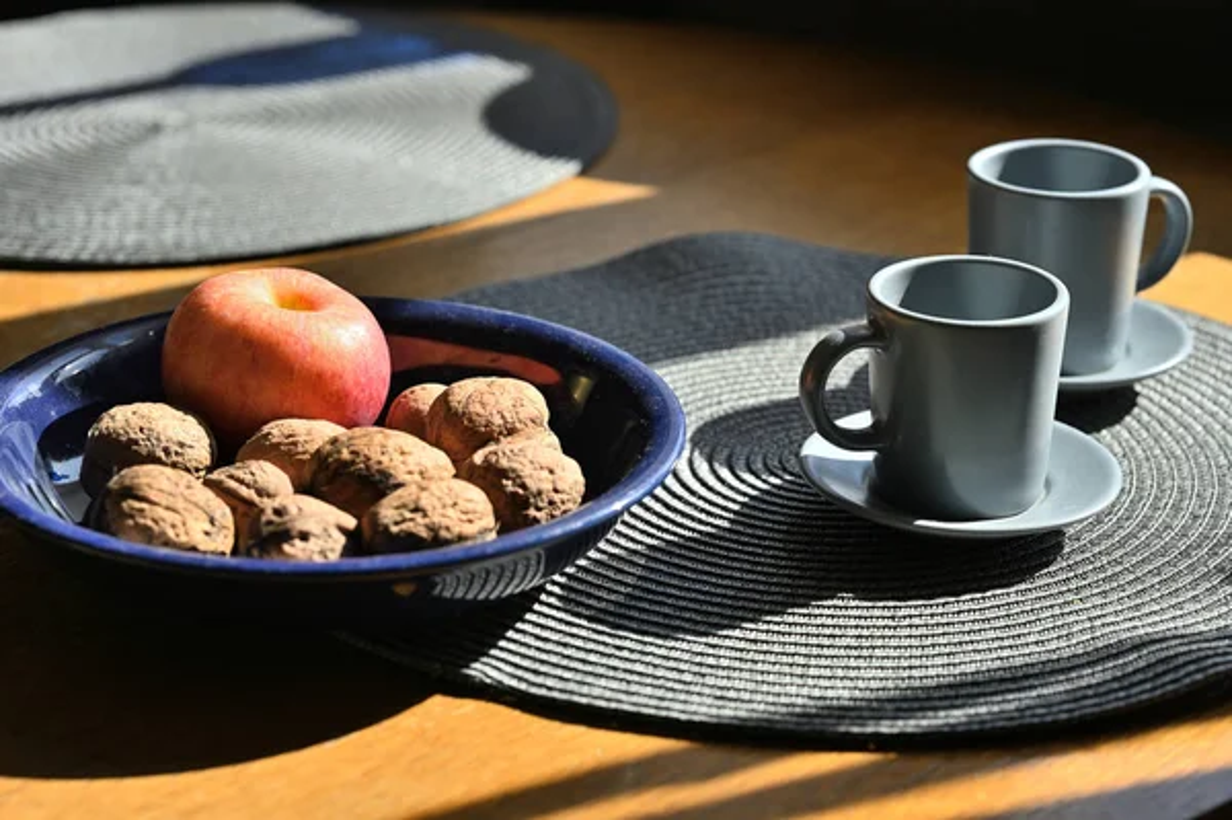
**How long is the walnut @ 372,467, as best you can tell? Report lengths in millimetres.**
Approx. 45 mm.

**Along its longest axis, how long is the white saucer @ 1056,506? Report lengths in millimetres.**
Approx. 111 mm.

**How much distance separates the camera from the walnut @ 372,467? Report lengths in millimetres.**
Approx. 842 mm.

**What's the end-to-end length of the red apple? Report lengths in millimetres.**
Approx. 81 mm.

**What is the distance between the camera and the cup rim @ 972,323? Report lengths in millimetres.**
Approx. 862 mm.

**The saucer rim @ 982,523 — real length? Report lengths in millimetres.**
Approx. 108 mm.

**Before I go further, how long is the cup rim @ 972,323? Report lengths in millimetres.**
Approx. 69 mm.

